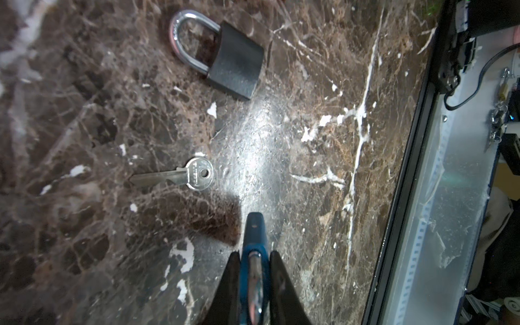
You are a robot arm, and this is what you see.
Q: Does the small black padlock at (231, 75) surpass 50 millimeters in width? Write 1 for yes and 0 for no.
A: 0
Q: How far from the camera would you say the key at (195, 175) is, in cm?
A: Around 10.9 centimeters.
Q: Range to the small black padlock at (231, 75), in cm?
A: Around 10.2 centimeters.
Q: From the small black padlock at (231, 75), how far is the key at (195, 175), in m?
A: Around 0.058 meters.
